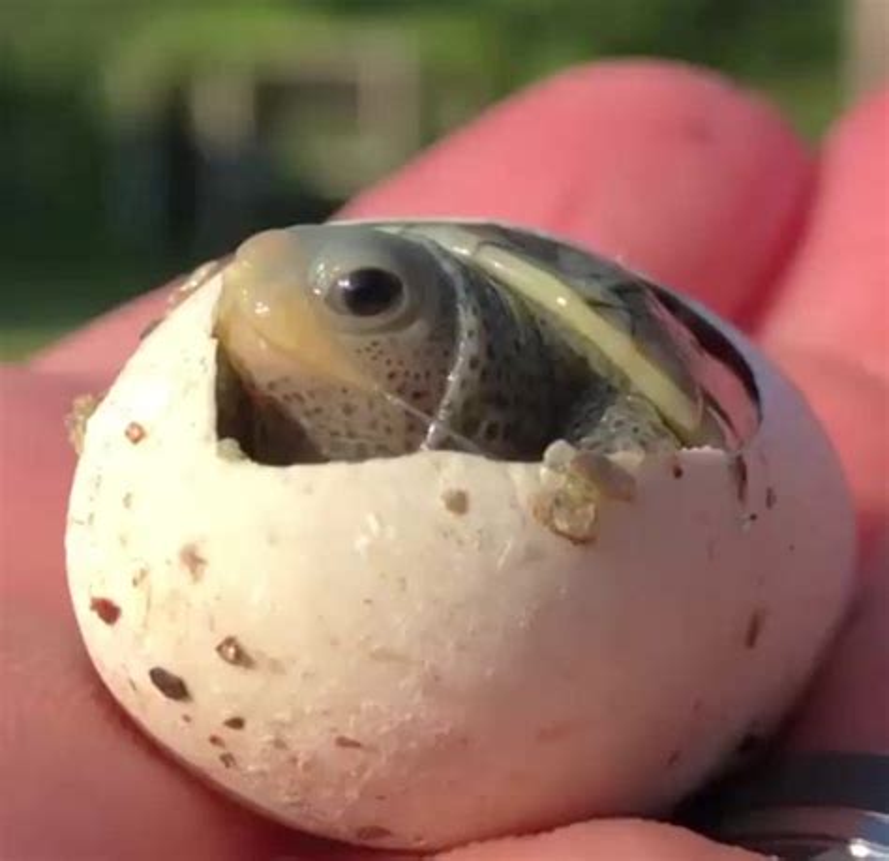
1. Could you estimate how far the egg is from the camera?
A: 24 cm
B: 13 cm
B: 13 cm
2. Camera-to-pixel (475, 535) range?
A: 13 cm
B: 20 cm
A: 13 cm
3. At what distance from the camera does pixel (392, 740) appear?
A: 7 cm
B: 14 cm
B: 14 cm
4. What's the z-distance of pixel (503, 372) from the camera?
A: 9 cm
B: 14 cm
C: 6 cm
B: 14 cm
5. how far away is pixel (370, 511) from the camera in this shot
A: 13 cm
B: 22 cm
A: 13 cm
